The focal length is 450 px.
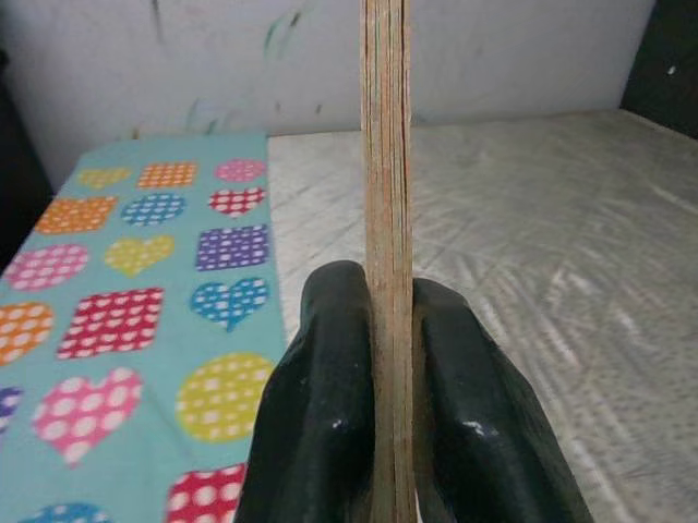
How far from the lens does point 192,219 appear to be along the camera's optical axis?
0.88 meters

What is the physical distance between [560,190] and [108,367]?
93.2 centimetres

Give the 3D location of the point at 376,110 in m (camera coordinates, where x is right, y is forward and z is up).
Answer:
(0.004, 0.088, 0.030)

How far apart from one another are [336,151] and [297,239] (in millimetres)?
417

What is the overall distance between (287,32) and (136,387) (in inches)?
37.69

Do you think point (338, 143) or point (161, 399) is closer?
point (161, 399)

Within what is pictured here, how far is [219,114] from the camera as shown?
3.994 ft

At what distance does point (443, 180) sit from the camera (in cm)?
103.6

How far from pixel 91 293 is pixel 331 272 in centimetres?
73.9

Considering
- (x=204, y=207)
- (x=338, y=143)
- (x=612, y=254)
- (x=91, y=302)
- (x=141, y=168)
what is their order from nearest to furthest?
(x=91, y=302) < (x=612, y=254) < (x=204, y=207) < (x=141, y=168) < (x=338, y=143)

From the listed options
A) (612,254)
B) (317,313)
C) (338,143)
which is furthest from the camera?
(338,143)

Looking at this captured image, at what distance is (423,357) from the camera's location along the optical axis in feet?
0.23

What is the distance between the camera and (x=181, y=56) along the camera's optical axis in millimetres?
1119

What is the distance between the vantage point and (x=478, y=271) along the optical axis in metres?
0.75

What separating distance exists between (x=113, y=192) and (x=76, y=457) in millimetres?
636

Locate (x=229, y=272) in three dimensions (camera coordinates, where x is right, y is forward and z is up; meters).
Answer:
(-0.211, 0.746, -0.018)

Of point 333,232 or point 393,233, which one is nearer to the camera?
point 393,233

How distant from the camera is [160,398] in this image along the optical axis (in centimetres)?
54.5

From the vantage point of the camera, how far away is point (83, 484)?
46.0 centimetres

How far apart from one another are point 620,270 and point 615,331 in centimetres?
16.6

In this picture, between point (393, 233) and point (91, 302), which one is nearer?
point (393, 233)

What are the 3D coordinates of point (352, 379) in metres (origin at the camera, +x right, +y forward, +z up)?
(0.000, 0.062, -0.016)

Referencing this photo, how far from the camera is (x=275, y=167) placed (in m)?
1.08
